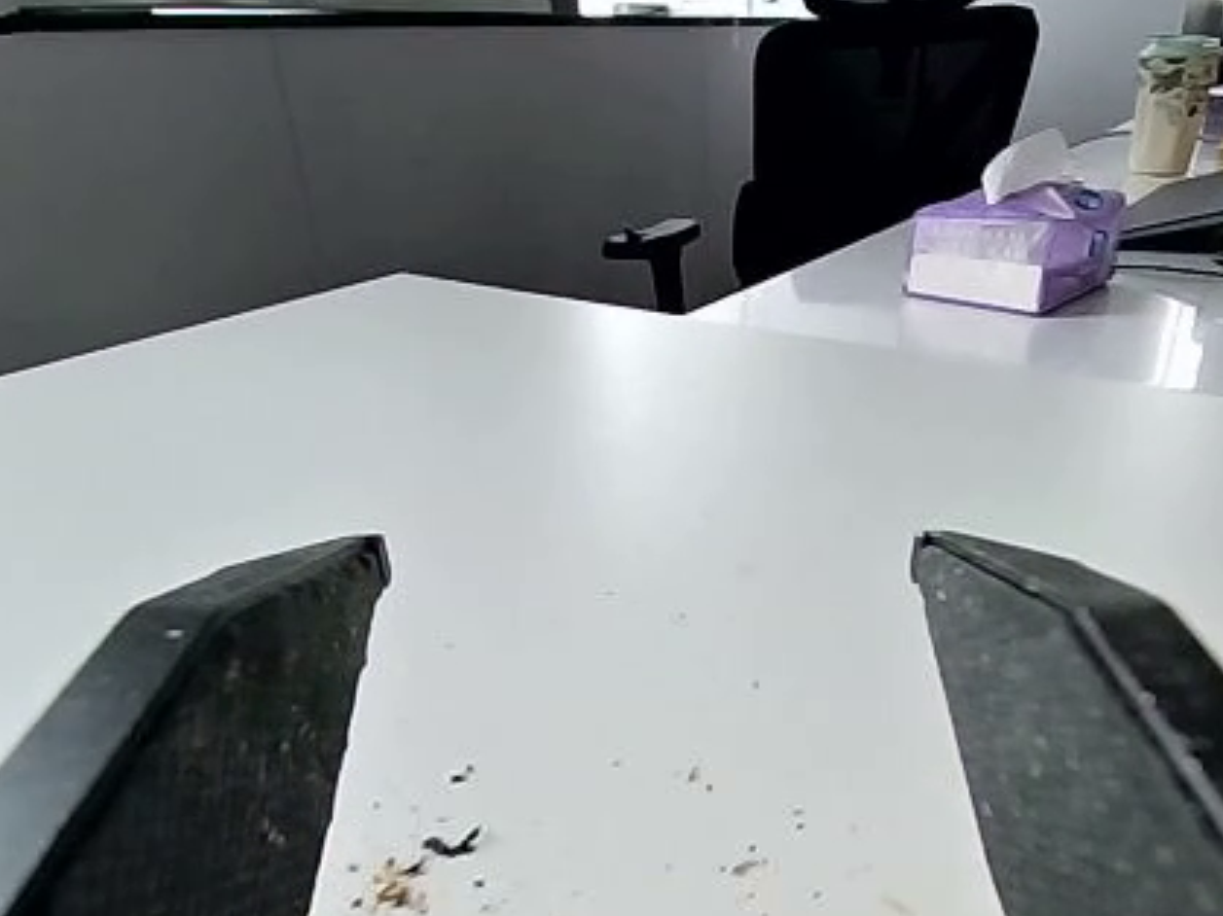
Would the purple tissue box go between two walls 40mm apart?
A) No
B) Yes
A
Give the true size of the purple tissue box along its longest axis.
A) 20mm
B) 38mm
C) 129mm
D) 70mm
C
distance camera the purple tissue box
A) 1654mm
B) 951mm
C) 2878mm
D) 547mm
D
